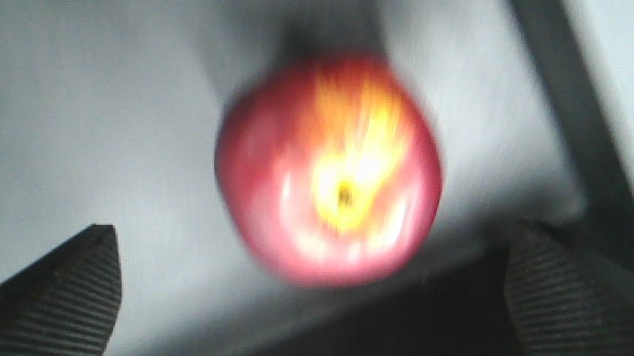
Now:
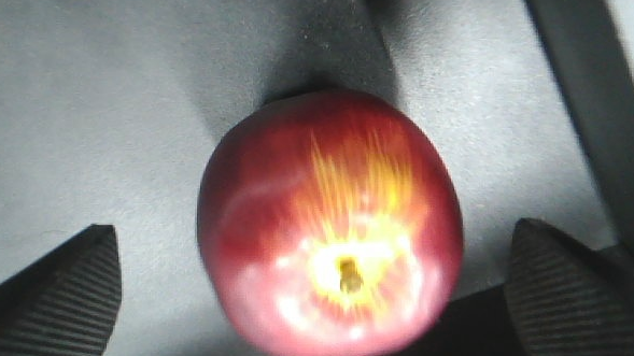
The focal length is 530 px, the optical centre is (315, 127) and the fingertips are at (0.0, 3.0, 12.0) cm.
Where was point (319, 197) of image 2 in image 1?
[322, 120]
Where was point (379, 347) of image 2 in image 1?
[370, 271]
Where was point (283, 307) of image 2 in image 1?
[291, 224]
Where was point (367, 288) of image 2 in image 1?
[361, 213]
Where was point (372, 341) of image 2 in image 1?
[365, 263]
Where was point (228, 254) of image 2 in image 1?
[245, 179]
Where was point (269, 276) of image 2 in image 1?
[279, 197]
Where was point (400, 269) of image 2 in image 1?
[388, 195]
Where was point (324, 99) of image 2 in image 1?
[325, 52]
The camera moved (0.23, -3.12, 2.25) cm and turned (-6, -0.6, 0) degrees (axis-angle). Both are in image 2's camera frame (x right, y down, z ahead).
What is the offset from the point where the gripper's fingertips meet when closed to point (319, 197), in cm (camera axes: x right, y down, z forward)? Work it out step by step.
Same point in image 1: (322, 120)
Lens distortion: small
Without the rotation = (322, 120) rotated by (6, 0.6, 0) degrees = (328, 64)
Parallax in y = 64 - 197 = -133 px
Pixels from centre = 64 - 127 = -63 px
Depth = (focal length × move down - pixels from centre × move ahead) / parallax = (530 × (-3.12) - (-63) × 2.25) / (-133) = (-1653.6 - (-141.75)) / (-133) = -1511.85 / (-133) = 11.4 cm
Right of the camera = (x - centre x) × depth / focal length = (319 - 315) × 11.4 / 530 = 0.1 cm
Down from the camera = (y - centre y) × depth / focal length = (197 - 127) × 11.4 / 530 = 1.5 cm
Offset = (right, down, depth) - fingertips = (0.1, 1.5, 11.4) - (0.0, 3.0, 12.0) = (0.1, -1.5, -0.6) cm
Between the fingers? maybe
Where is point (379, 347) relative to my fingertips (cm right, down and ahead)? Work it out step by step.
Same point in image 1: (370, 271)
Lens distortion: small
Without the rotation = (370, 271) rotated by (6, 0.6, 0) degrees = (374, 213)
Parallax in y = 213 - 347 = -134 px
Pixels from centre = 213 - 127 = 86 px
Depth = (focal length × move down - pixels from centre × move ahead) / parallax = (530 × (-3.12) - 86 × 2.25) / (-134) = (-1653.6 - 193.5) / (-134) = -1847.1 / (-134) = 13.8 cm
Right of the camera = (x - centre x) × depth / focal length = (379 - 315) × 13.8 / 530 = 1.7 cm
Down from the camera = (y - centre y) × depth / focal length = (347 - 127) × 13.8 / 530 = 5.7 cm
Offset = (right, down, depth) - fingertips = (1.7, 5.7, 13.8) - (0.0, 3.0, 12.0) = (1.7, 2.7, 1.8) cm
Between the fingers? no
